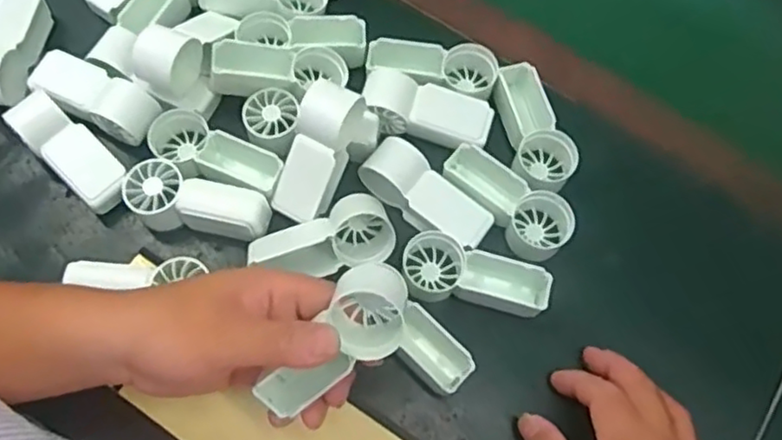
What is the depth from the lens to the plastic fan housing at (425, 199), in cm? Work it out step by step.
Edge pixels: (372, 153), (479, 246)
Real span across the line of sight ~ 9.5 cm
Apparent span = sqrt((479 - 372)**2 + (246 - 153)**2) = 142 px
Focal length ~ 670 px
Depth = focal length * real span / apparent span = 670 * 9.5 / 142 = 44.8 cm
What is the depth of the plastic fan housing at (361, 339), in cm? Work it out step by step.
Edge pixels: (396, 270), (275, 422)
Real span across the line of sight ~ 10.4 cm
Apparent span = sqrt((396 - 275)**2 + (422 - 270)**2) = 194 px
Depth = focal length * real span / apparent span = 670 * 10.4 / 194 = 35.9 cm
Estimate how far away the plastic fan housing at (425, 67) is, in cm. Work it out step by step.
Edge pixels: (368, 43), (497, 76)
Real span across the line of sight ~ 9.8 cm
Apparent span = sqrt((497 - 368)**2 + (76 - 43)**2) = 133 px
Depth = focal length * real span / apparent span = 670 * 9.8 / 133 = 49.4 cm
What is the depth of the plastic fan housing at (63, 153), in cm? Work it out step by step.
Edge pixels: (21, 100), (120, 201)
Real span across the line of sight ~ 9.7 cm
Apparent span = sqrt((120 - 21)**2 + (201 - 100)**2) = 141 px
Depth = focal length * real span / apparent span = 670 * 9.7 / 141 = 46.1 cm
